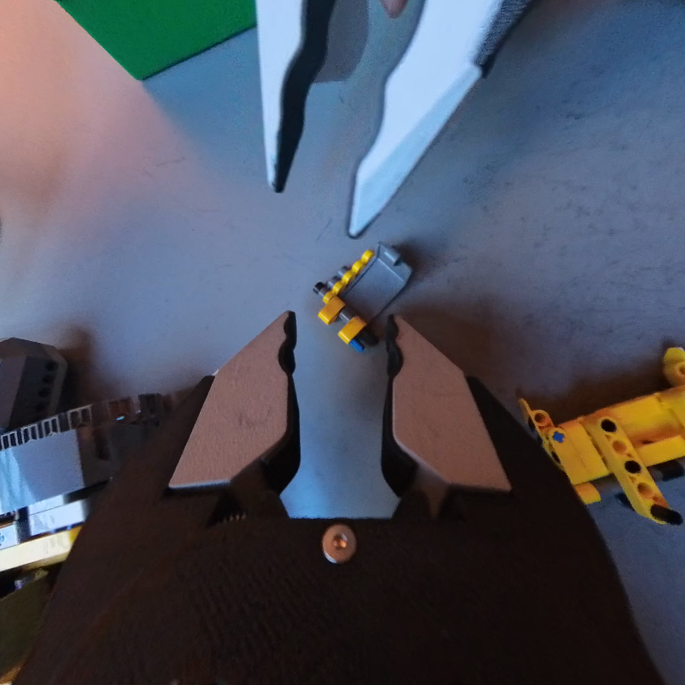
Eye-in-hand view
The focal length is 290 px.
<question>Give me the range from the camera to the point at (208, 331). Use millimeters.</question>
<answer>178 millimeters.</answer>
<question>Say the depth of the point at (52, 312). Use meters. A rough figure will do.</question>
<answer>The depth is 0.20 meters.</answer>
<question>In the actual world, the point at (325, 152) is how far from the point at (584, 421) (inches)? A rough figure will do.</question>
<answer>roughly 8 inches</answer>
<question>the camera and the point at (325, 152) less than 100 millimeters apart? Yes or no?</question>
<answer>No</answer>
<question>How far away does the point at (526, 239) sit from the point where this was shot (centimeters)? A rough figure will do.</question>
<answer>Its depth is about 15 centimeters.</answer>
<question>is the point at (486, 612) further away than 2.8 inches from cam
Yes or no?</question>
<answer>No</answer>
